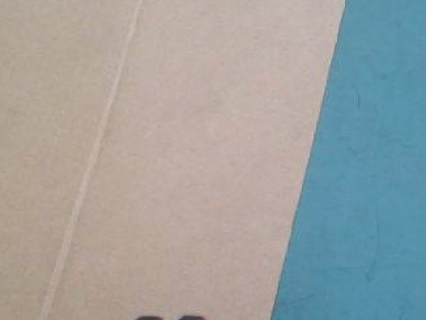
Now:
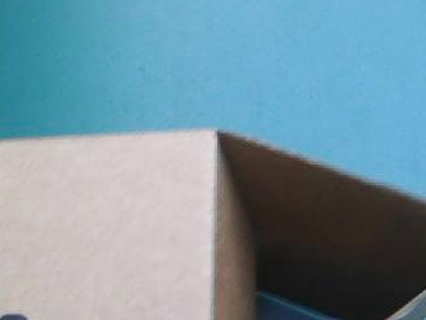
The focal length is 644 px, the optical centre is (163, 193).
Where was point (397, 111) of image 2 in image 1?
out of view
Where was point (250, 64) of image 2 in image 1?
out of view
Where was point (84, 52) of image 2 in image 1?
out of view
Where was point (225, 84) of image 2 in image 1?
out of view
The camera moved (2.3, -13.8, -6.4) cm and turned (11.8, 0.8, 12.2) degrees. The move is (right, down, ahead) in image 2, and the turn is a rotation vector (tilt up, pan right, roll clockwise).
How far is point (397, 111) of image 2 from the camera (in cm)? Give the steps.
Same point in image 1: out of view, so can't triangulate
Estimated depth ≈ 44.8 cm
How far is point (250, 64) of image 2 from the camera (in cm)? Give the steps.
Same point in image 1: out of view, so can't triangulate
Estimated depth ≈ 48.2 cm
